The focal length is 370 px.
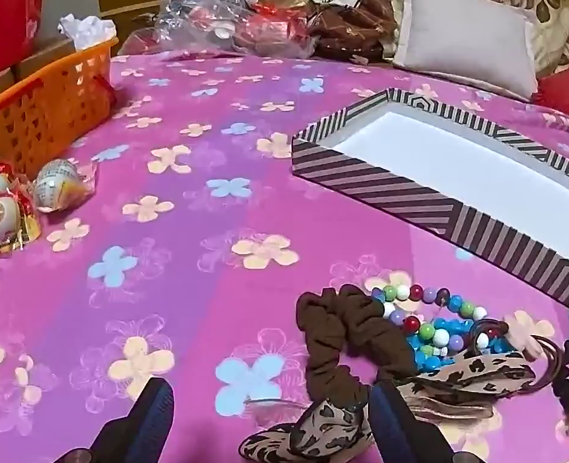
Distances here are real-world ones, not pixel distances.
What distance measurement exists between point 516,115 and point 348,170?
15.75 inches

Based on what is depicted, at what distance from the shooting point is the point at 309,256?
0.838 ft

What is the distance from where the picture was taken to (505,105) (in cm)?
56.9

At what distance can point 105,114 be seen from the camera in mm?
479

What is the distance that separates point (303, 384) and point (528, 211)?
0.285 metres

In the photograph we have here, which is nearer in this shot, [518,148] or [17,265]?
[17,265]

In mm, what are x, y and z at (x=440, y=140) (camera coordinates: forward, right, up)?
(414, 185, 115)

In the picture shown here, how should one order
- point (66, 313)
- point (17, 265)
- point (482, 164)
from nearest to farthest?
point (66, 313) → point (17, 265) → point (482, 164)

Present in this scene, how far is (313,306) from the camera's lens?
20.1 centimetres

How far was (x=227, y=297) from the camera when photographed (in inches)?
8.89

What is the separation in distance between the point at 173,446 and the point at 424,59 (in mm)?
969

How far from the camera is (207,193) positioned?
31.8 cm

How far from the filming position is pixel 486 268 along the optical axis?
250 mm

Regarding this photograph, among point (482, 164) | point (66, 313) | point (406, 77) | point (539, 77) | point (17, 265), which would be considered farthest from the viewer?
point (539, 77)

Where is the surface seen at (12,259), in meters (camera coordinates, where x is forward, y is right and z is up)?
(0.257, -0.231, -0.014)

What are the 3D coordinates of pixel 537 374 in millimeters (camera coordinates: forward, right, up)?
(178, 157, -79)

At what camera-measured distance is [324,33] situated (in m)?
0.853

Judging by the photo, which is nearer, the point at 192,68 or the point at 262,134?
the point at 262,134

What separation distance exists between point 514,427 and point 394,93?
16.35 inches

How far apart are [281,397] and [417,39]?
0.961 m

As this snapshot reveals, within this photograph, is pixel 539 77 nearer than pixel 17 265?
No

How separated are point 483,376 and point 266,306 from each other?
0.428ft

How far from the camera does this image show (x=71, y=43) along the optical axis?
0.385 metres
